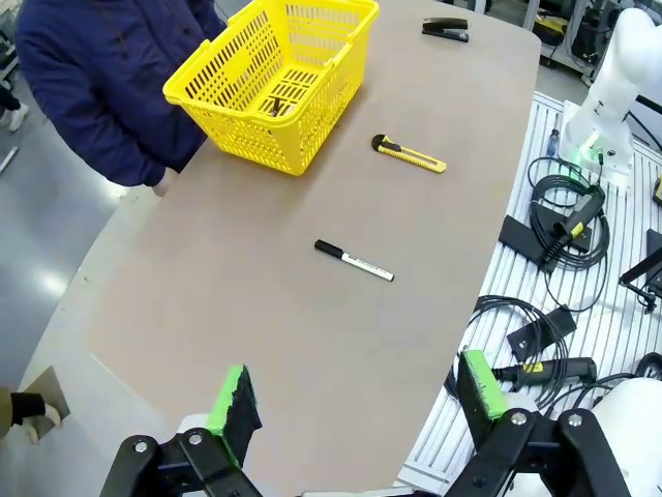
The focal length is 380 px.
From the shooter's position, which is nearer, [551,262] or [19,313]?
[551,262]

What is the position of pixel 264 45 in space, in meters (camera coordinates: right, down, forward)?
(-0.137, -0.433, 0.693)

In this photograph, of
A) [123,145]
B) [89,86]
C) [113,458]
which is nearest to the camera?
[89,86]

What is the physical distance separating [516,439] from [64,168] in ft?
8.883

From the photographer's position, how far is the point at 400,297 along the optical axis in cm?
56.3

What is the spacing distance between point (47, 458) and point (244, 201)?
1.785 metres

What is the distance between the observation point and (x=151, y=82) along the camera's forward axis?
700mm

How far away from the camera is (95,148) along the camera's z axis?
71.4 cm

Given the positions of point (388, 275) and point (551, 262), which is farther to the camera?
point (551, 262)

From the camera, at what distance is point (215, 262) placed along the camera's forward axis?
2.022 ft

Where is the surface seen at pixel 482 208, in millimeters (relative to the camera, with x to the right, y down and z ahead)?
(264, -76, 608)

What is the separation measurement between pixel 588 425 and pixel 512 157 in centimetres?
66.9

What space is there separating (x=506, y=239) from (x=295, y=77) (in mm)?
574

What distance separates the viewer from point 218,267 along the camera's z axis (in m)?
0.613

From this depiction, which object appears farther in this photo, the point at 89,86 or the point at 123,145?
the point at 123,145

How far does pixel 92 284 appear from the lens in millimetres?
1608

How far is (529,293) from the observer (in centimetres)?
68.9

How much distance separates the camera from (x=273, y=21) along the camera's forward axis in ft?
2.218

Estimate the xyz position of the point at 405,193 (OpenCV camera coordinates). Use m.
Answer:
(0.132, -0.103, 0.633)

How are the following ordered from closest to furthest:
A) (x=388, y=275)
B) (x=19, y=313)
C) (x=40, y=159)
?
(x=388, y=275), (x=19, y=313), (x=40, y=159)

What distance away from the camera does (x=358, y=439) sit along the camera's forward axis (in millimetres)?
487

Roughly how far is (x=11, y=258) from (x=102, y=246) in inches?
34.18

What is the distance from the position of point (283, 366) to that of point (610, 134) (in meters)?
0.891
